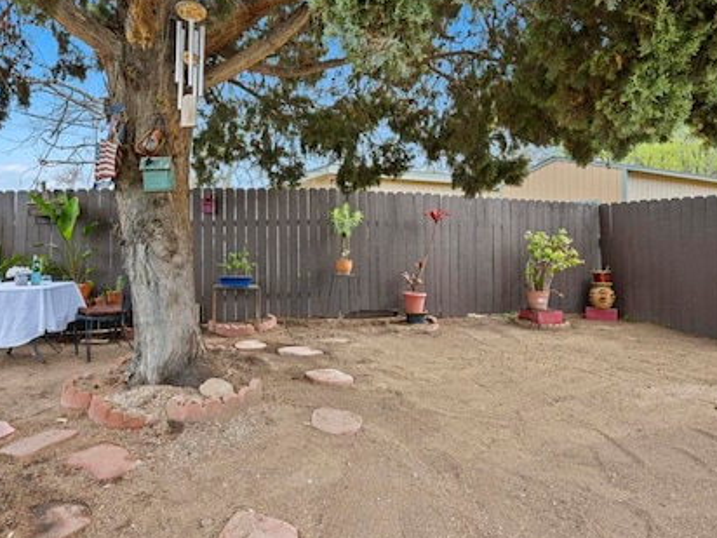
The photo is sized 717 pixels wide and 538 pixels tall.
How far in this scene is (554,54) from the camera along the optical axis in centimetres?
250

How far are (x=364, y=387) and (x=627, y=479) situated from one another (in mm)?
1603

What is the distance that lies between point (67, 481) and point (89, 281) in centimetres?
411

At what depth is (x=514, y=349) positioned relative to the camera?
4891 millimetres

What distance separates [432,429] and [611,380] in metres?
1.95

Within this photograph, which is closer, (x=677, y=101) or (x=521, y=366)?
(x=677, y=101)

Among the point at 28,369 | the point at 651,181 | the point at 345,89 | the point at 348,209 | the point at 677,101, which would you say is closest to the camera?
the point at 677,101

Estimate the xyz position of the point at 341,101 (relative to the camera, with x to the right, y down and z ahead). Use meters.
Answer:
(-0.19, -1.77, 4.95)

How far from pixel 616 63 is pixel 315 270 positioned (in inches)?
176

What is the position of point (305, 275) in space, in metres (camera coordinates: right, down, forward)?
(-0.73, 0.09, 6.21)

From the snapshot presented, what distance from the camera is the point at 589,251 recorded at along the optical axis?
732 centimetres

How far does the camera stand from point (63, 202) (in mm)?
5219

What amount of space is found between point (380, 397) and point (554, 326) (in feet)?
12.3

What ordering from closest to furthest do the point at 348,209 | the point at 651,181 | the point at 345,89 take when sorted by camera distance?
1. the point at 345,89
2. the point at 348,209
3. the point at 651,181

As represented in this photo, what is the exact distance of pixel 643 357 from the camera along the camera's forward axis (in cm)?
466

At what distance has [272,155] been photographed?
5.50m

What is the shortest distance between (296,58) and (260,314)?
303 cm

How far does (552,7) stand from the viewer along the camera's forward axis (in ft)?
8.17

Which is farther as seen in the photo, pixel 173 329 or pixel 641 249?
pixel 641 249

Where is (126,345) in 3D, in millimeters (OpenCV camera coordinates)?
(-2368, 773, 4619)

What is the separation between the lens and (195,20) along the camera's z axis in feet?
8.94

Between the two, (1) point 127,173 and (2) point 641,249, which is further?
(2) point 641,249

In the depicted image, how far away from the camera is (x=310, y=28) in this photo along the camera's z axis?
394cm
